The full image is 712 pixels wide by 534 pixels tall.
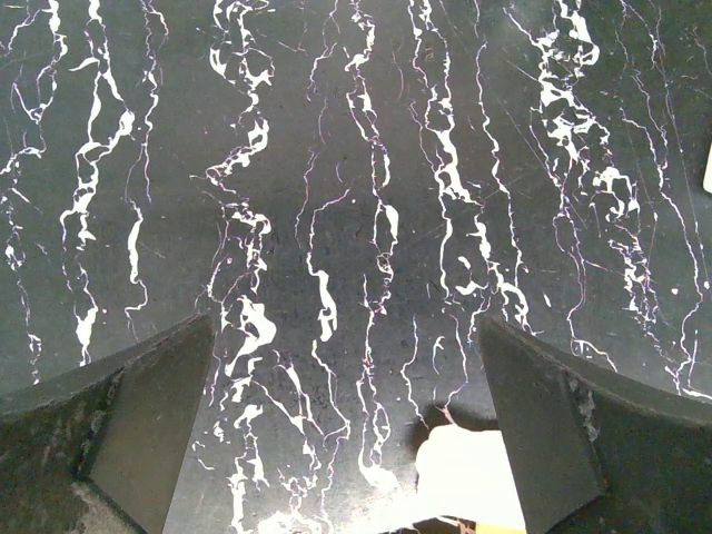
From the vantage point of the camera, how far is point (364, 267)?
33.3cm

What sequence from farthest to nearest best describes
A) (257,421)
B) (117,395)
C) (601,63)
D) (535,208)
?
1. (601,63)
2. (535,208)
3. (257,421)
4. (117,395)

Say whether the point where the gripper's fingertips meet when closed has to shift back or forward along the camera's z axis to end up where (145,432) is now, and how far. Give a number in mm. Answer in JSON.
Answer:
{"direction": "back", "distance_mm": 48}

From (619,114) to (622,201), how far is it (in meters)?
0.077

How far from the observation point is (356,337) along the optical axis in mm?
324

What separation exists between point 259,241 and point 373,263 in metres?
0.088

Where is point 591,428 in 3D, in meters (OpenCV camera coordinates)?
(0.046, 0.030, 0.081)

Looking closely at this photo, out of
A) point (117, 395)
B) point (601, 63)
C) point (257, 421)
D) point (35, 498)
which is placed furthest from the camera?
point (601, 63)

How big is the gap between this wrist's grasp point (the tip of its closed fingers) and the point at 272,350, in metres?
0.185

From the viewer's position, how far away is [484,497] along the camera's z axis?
0.293 meters

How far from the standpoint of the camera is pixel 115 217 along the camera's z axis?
1.096 ft

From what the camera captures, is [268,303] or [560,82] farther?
[560,82]

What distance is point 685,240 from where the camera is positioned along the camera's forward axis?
0.344m

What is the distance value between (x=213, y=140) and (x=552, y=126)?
0.277 meters

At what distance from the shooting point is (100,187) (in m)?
0.338

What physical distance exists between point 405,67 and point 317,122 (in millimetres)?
89

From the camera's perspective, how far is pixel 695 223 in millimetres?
346

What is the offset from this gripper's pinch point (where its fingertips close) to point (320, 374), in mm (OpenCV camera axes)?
(-19, 57, 170)

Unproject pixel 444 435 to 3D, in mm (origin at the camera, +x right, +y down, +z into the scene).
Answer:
(66, 112, 295)

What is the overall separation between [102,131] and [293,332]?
22.2 cm

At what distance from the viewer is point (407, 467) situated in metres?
0.310

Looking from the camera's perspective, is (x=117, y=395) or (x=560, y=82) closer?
(x=117, y=395)

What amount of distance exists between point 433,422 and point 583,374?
0.241m

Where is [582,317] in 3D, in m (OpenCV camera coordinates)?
(0.180, 0.036, 0.331)

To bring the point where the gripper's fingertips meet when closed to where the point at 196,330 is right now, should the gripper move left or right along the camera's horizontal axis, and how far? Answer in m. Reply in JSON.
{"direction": "left", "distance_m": 0.046}

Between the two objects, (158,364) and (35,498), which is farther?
(158,364)

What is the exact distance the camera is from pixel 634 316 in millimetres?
333
